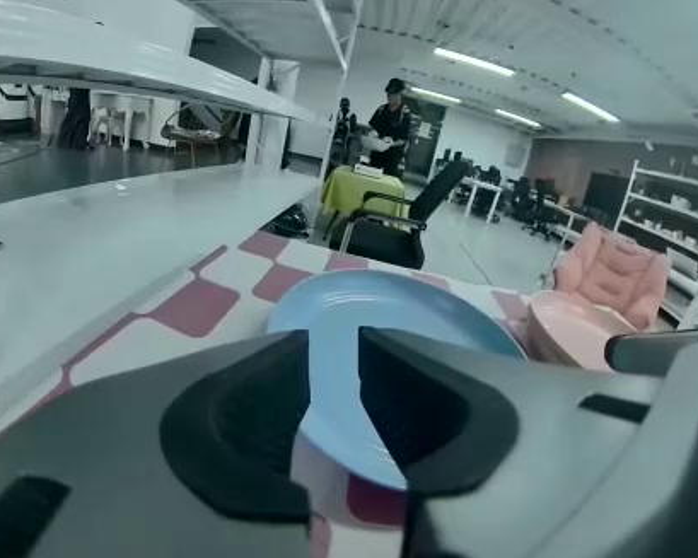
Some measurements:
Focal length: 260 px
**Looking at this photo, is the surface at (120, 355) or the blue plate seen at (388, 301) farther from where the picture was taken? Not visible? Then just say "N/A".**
blue plate seen at (388, 301)

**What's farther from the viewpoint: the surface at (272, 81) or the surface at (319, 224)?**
surface at (319, 224)

